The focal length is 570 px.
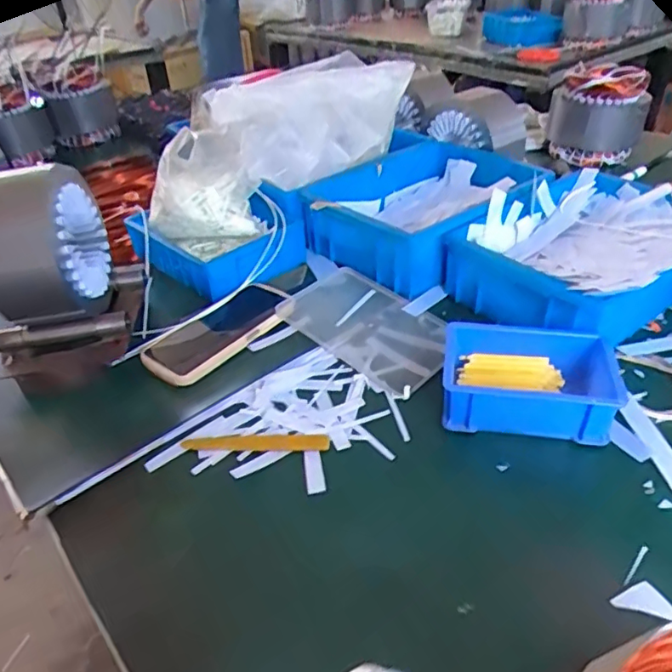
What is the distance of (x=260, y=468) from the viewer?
48.9cm

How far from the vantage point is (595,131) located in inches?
37.97

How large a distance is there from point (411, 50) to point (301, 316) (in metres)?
1.248

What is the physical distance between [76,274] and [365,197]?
1.361ft

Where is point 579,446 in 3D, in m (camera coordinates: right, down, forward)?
(0.211, 0.095, 0.496)

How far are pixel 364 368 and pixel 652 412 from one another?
266 millimetres

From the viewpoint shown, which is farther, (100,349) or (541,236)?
(541,236)

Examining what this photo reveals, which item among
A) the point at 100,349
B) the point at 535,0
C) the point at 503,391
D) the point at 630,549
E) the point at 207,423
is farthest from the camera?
the point at 535,0

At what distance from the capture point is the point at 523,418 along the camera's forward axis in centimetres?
49.1

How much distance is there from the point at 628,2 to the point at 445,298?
47.76 inches

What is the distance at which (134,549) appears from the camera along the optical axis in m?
0.436

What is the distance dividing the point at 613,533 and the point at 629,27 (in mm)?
1482

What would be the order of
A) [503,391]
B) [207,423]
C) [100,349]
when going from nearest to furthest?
[503,391]
[207,423]
[100,349]

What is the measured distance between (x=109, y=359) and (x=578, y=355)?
1.544 ft

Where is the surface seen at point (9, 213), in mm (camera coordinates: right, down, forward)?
(-308, -116, 540)

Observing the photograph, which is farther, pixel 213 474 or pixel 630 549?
pixel 213 474

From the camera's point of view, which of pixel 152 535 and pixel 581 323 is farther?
pixel 581 323

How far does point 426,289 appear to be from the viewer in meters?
0.683

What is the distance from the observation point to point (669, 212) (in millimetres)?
670

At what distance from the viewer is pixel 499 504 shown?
1.472 feet

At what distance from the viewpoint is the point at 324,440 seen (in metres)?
0.506

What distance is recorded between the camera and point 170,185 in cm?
70.7

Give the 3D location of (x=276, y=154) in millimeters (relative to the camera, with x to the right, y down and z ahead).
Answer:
(-77, -234, 737)
